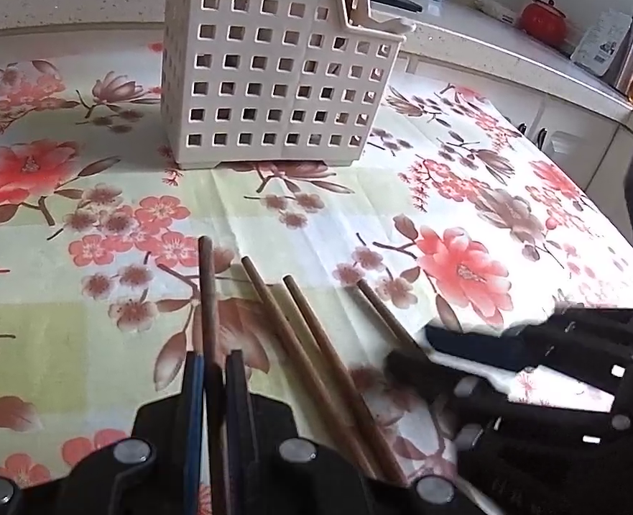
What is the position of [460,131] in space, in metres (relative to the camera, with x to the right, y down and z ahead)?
(0.168, -0.138, 0.472)

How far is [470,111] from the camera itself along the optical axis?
548mm

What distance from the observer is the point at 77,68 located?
0.339 meters

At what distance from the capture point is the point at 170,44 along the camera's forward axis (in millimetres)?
253

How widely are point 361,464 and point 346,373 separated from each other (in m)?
0.043

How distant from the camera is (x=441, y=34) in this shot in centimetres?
45.6

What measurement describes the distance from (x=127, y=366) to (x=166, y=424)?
0.095 metres

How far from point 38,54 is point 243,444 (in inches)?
15.79

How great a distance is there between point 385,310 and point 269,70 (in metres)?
0.153

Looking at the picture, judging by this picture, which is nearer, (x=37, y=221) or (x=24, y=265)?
(x=24, y=265)

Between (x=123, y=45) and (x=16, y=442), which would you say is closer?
(x=16, y=442)

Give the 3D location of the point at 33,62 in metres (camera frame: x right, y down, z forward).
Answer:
(-0.251, -0.185, 0.319)

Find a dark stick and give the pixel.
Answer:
(208, 287)

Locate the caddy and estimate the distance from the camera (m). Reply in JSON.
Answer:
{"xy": [274, 70], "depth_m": 0.251}

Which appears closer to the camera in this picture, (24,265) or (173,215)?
(24,265)

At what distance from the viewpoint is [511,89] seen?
58.7 centimetres

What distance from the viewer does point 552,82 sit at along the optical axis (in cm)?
57.1

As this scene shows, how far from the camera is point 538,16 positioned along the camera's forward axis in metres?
0.973

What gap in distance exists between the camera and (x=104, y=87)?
1.124 ft
